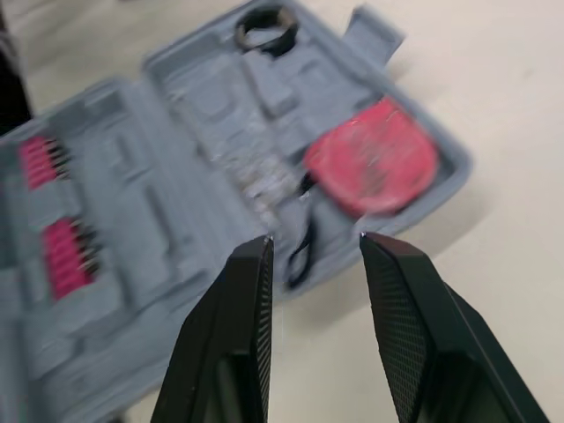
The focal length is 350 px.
(1) For this image, determine the depth of the tape measure. Give it in m.
Solution: 0.174 m.
(2) The tape measure — how wide is it in reality? Give it in m.
Solution: 0.059 m.
